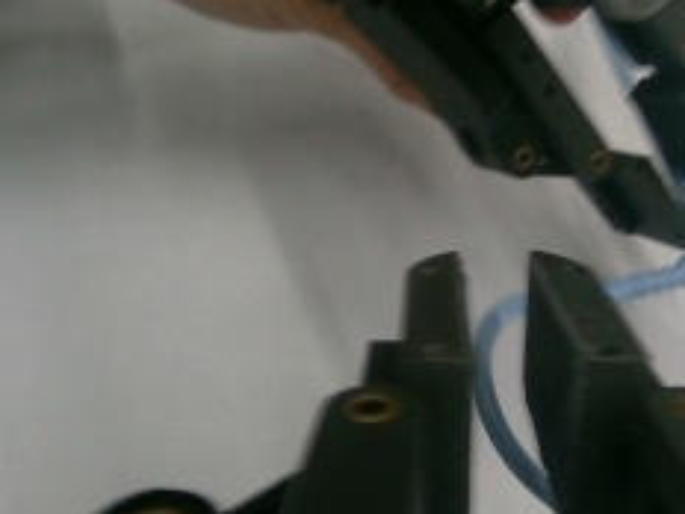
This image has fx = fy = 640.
the surface at (385, 140) compared to the surface at (137, 441), nearer: surface at (137, 441)
distance from camera to the surface at (134, 60) (centimeters): 28.1
depth of the surface at (143, 264) (centimeters): 23.6
viewer distance to the surface at (314, 202) (centimeters): 24.1
the surface at (143, 264) to the surface at (314, 202) dist (centimeters): 6.3
range the surface at (134, 60) to the surface at (137, 441) (centimeters): 15.7
the surface at (311, 152) distance to camera (centimeters): 25.2
distance the surface at (385, 140) to the surface at (311, 152) (centimeters): 2.9
